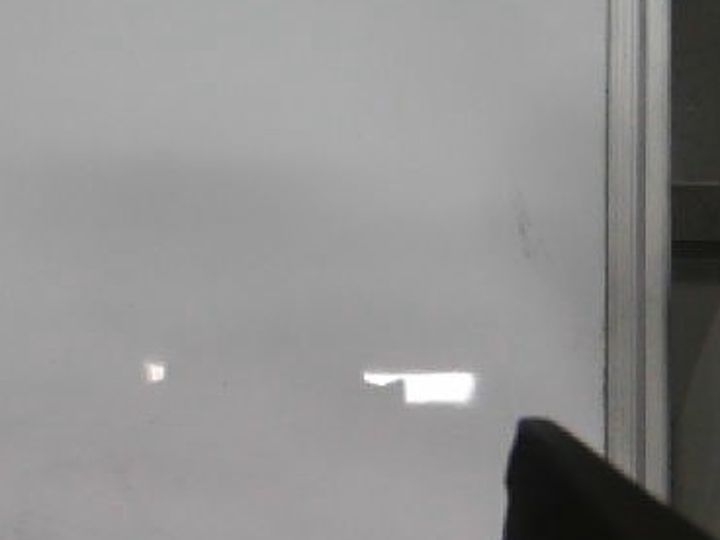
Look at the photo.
Input: What's the remaining forward stroke to the whiteboard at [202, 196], in inches?
Output: About 8.1 inches, forward only.
Input: Would the tool's pointing direction hit within 0.5 inches of the whiteboard?
Output: No
